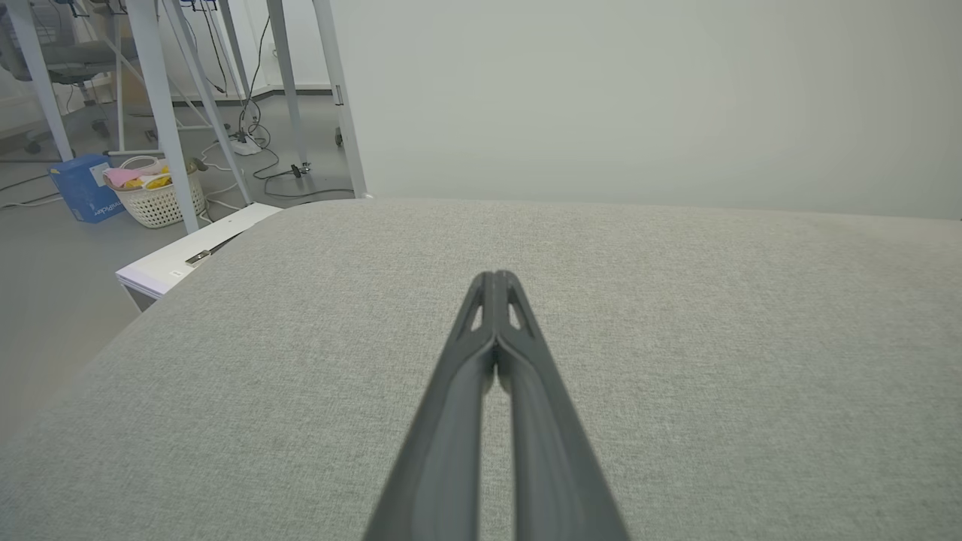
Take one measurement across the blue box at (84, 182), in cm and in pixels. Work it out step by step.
Real span ≈ 23.0 cm
Endpoints: (76, 157), (98, 221)
Span in the image = √((98 - 76)² + (221 - 157)²) = 68 px
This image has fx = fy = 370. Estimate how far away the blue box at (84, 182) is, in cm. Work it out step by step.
Distance = focal length × real span / span in the image = 370 × 23.0 / 68 = 125.1 cm
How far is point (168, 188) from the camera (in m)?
1.164
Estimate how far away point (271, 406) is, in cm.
23.3
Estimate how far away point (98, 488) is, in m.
0.192
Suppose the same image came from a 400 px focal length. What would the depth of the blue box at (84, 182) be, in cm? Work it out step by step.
Distance = focal length × real span / span in the image = 400 × 23.0 / 68 = 135.3 cm
